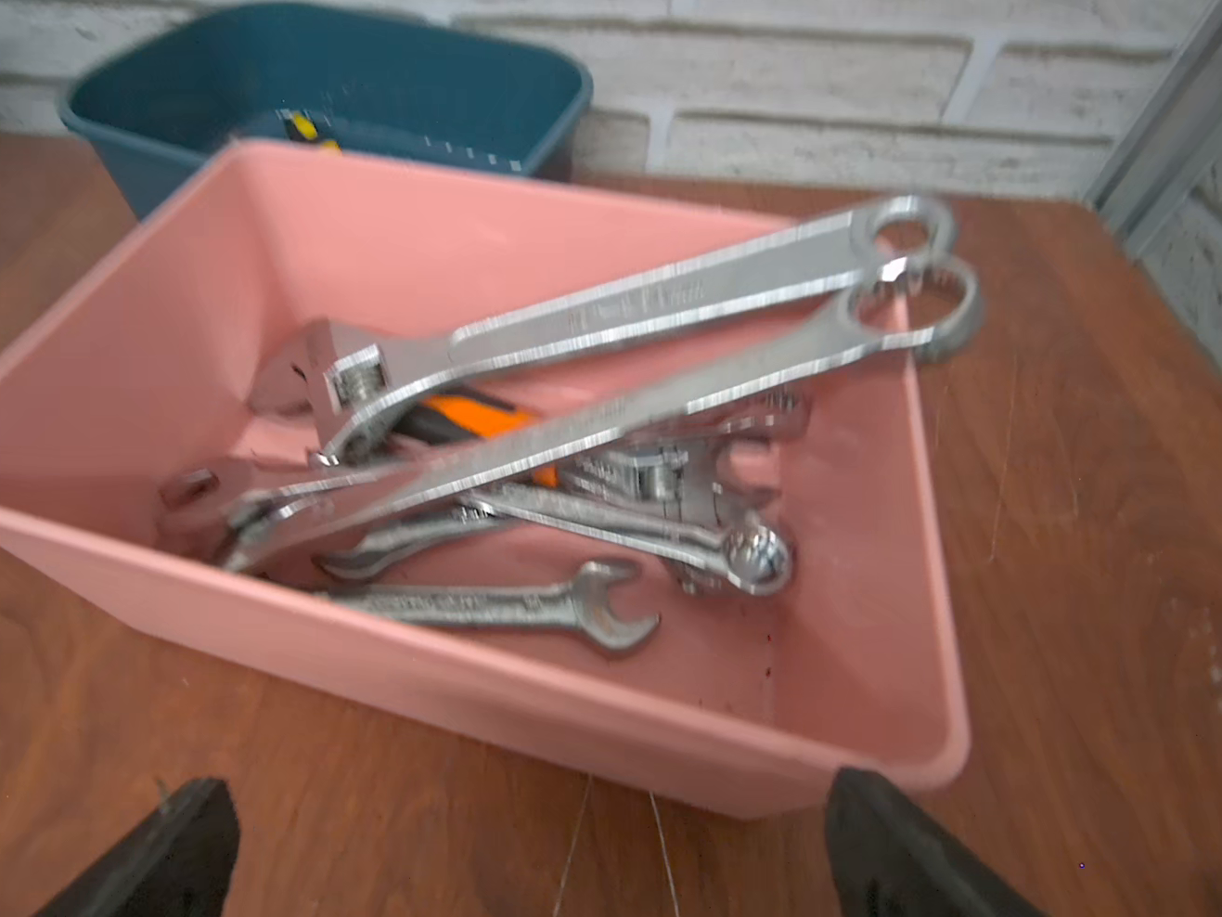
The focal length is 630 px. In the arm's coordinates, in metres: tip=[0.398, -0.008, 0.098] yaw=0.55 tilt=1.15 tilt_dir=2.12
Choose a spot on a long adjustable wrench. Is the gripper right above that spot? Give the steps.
Long adjustable wrench: pixel (638, 305)
Spot straight below the gripper: (547, 900)
Error right in the picture ≈ 0.030 m
Error up in the picture ≈ 0.150 m
Picture right, in the arm's axes = (cos(yaw), sin(yaw)) = (cos(0.55), sin(0.55)) = (0.853, 0.523)
Picture up, in the arm's axes = (-sin(yaw), cos(yaw)) = (-0.523, 0.853)
Move = error right × picture right + error up × picture up = 0.030 × (0.853, 0.523) + 0.150 × (-0.523, 0.853) = (-0.053, 0.144) m
Target = tip + move = (0.398, -0.008) + (-0.053, 0.144) = (0.345, 0.136) m
Length of the move = √((-0.053)² + 0.144²) = 0.153 m
Lined up (within 0.02 m)? 0.153 ≥ 0.02, so no
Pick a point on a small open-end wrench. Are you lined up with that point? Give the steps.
Small open-end wrench: pixel (502, 606)
Spot straight below the gripper: (547, 900)
Error right in the picture ≈ -0.016 m
Error up in the picture ≈ 0.075 m
Picture right, in the arm's axes = (cos(yaw), sin(yaw)) = (cos(0.55), sin(0.55)) = (0.853, 0.523)
Picture up, in the arm's axes = (-sin(yaw), cos(yaw)) = (-0.523, 0.853)
Move = error right × picture right + error up × picture up = -0.016 × (0.853, 0.523) + 0.075 × (-0.523, 0.853) = (-0.053, 0.056) m
Target = tip + move = (0.398, -0.008) + (-0.053, 0.056) = (0.345, 0.048) m
Length of the move = √((-0.053)² + 0.056²) = 0.077 m
Lined up (within 0.02 m)? 0.077 ≥ 0.02, so no
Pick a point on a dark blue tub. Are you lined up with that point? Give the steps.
Dark blue tub: pixel (349, 74)
Spot straight below the gripper: (547, 900)
Error right in the picture ≈ -0.128 m
Error up in the picture ≈ 0.404 m
Picture right, in the arm's axes = (cos(yaw), sin(yaw)) = (cos(0.55), sin(0.55)) = (0.853, 0.523)
Picture up, in the arm's axes = (-sin(yaw), cos(yaw)) = (-0.523, 0.853)
Move = error right × picture right + error up × picture up = -0.128 × (0.853, 0.523) + 0.404 × (-0.523, 0.853) = (-0.320, 0.278) m
Target = tip + move = (0.398, -0.008) + (-0.320, 0.278) = (0.078, 0.270) m
Length of the move = √((-0.320)² + 0.278²) = 0.424 m
Lined up (within 0.02 m)? 0.424 ≥ 0.02, so no
